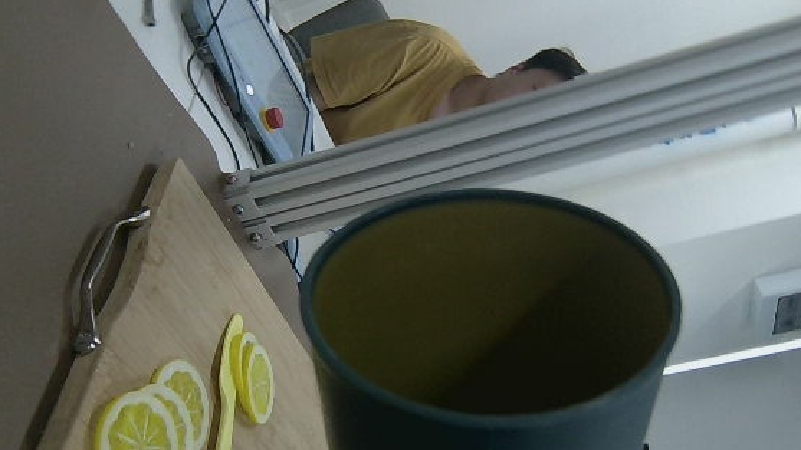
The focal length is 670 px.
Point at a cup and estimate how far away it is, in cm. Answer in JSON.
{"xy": [492, 329], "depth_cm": 17.1}
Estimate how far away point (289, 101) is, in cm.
106.5
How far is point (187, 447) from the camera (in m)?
0.384
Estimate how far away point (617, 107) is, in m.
0.511
